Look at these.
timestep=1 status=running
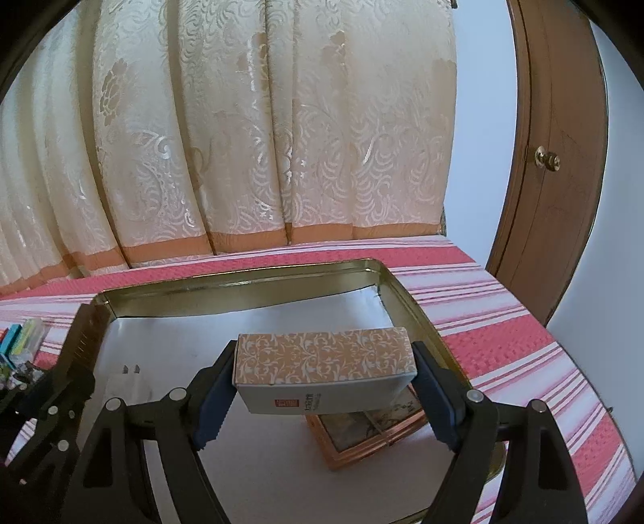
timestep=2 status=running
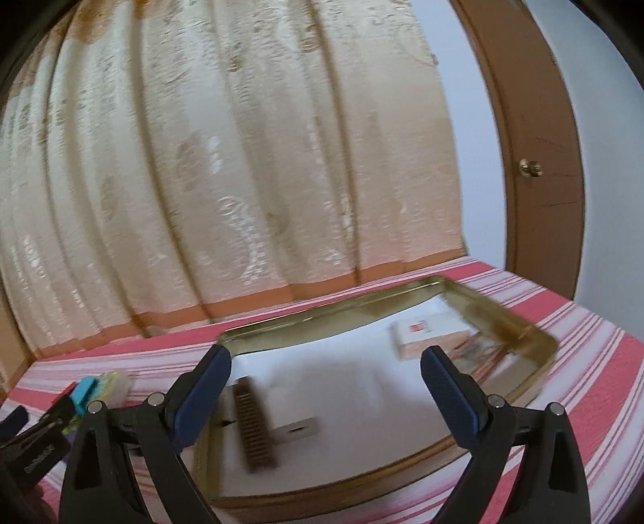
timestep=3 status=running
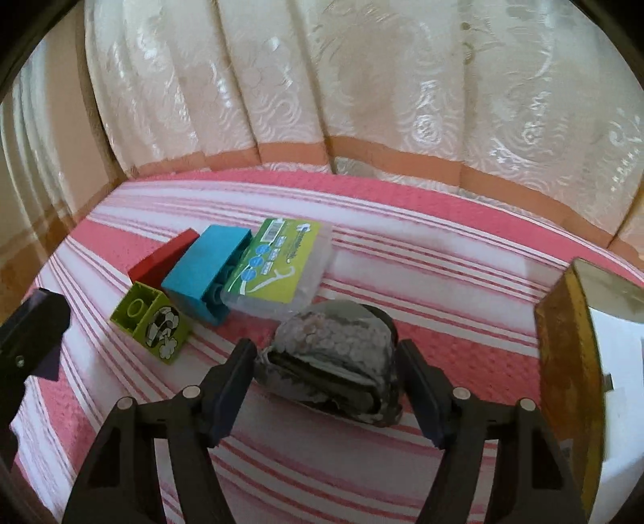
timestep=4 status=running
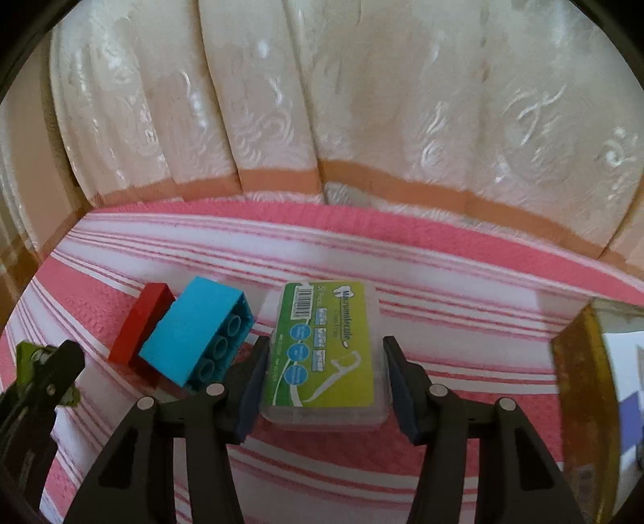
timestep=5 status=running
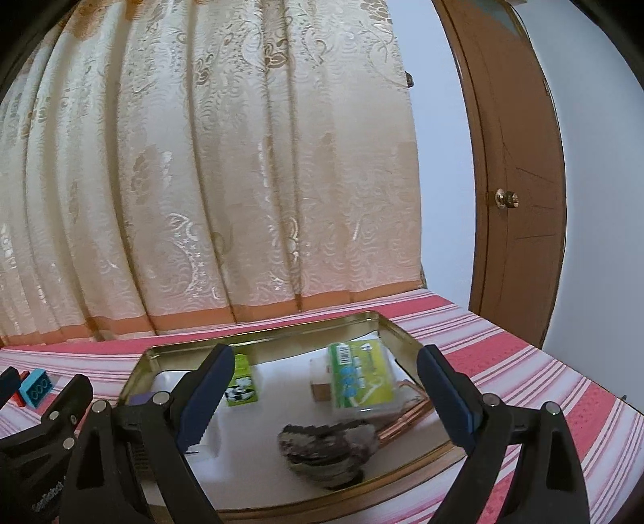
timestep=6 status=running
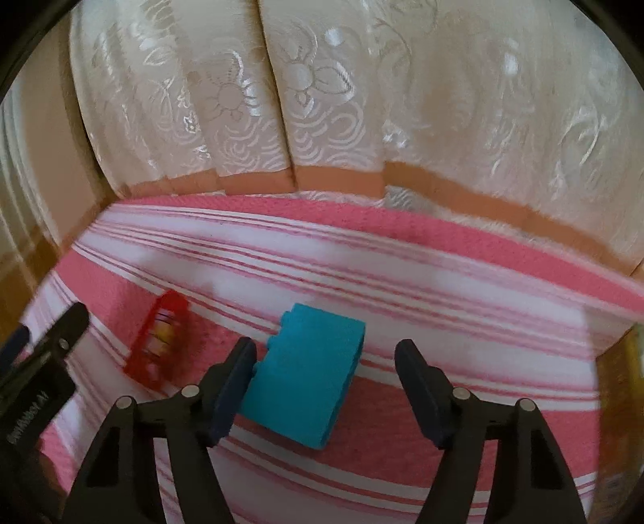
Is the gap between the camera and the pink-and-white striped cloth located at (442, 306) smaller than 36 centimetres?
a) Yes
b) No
a
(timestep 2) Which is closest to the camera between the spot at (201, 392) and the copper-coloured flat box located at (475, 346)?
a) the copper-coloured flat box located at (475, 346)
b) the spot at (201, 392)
b
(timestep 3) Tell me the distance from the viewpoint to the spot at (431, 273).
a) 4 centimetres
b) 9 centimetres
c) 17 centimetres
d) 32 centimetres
c
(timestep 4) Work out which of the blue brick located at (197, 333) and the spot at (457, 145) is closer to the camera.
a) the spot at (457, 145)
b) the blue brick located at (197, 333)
b
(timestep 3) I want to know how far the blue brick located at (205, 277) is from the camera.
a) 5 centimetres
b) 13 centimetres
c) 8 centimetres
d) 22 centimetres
b
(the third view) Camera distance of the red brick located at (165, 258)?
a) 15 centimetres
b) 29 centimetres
a
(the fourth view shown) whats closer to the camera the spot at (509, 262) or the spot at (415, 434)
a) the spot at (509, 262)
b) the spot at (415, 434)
b
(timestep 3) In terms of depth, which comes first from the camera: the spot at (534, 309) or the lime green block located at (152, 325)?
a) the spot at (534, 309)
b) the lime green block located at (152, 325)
b
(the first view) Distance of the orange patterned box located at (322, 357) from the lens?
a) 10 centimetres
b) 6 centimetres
a
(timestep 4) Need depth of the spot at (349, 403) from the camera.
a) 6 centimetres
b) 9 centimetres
b
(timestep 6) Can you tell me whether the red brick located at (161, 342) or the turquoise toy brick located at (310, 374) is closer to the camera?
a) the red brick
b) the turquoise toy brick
b
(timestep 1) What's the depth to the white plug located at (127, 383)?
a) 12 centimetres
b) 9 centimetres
a
